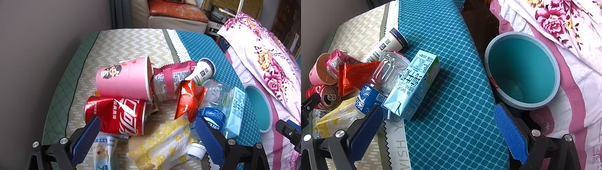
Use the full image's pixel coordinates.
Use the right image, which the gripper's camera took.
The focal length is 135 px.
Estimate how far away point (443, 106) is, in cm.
23.6
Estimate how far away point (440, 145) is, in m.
0.199
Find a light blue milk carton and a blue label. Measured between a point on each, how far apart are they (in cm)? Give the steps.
Light blue milk carton: at (414, 85), depth ≈ 21.2 cm
Blue label: at (369, 98), depth ≈ 19.9 cm
Difference across the image ≈ 8.0 cm
Depth difference = 21.2 − 19.9 = 1.3 cm
Distance = √(difference across the image² + depth difference²) = √(8.0² + 1.3²) = 8.1 cm
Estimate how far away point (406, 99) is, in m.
0.203
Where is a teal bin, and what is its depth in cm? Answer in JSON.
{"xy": [524, 76], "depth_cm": 45.0}
